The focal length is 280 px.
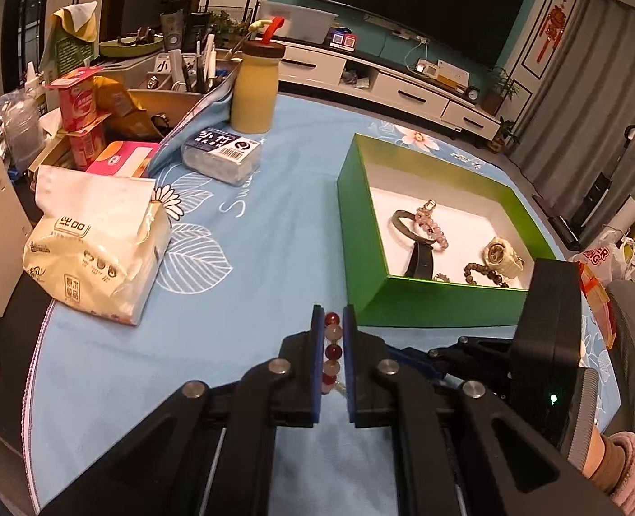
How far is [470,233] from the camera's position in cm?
36.1

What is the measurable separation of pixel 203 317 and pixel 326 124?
1.301 feet

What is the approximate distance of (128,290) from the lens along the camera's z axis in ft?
0.53

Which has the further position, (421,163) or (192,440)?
(421,163)

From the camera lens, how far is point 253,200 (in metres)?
0.29

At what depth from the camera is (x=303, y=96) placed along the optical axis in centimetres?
167.0

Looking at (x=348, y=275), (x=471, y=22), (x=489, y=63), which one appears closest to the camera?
(x=348, y=275)

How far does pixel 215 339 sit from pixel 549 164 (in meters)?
2.84

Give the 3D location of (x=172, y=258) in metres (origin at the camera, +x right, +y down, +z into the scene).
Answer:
(-0.129, 0.002, 0.222)

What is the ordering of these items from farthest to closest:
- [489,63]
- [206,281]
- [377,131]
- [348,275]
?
[489,63]
[377,131]
[348,275]
[206,281]

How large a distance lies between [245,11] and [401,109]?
53.72 inches

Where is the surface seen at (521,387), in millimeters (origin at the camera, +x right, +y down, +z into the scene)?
(75, 50, 74)

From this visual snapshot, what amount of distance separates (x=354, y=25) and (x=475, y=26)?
98.1cm

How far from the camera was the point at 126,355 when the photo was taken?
0.529ft

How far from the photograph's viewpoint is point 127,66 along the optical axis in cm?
26.2

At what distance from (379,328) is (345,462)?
0.12 m

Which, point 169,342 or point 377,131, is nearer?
point 169,342

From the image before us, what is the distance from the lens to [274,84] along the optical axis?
0.34m

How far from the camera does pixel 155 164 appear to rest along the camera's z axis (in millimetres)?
264

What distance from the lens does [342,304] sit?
240 mm

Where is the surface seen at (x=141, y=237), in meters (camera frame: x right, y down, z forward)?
(-0.128, -0.013, 0.173)

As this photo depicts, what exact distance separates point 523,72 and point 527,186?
1113mm

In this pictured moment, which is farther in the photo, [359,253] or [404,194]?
[404,194]
